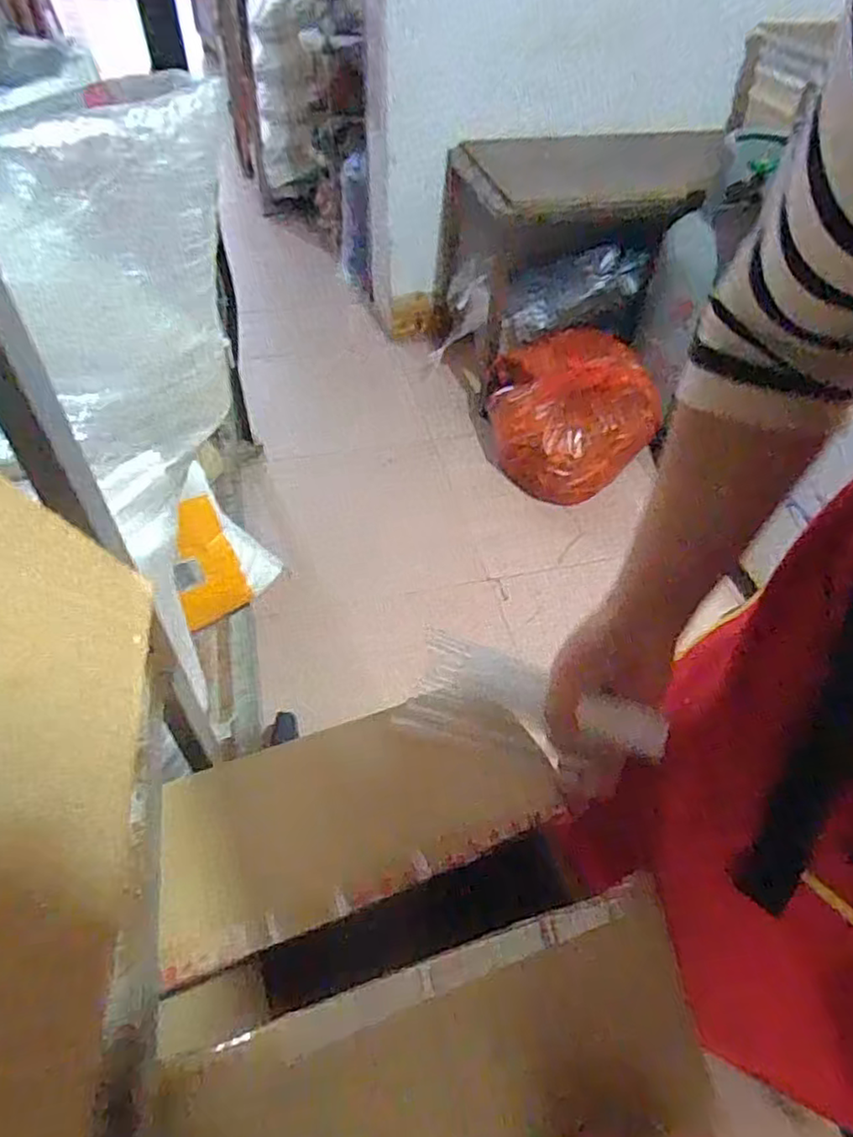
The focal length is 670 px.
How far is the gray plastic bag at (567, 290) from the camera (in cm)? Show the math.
Edges: (507, 293), (647, 282)
Physical size ≈ 35.8 cm
Apparent size = sqrt((647 - 507)^2 + (293 - 282)^2) = 140 px
Distance from the camera = focal length * physical size / apparent size = 670 * 35.8 / 140 = 171.3 cm
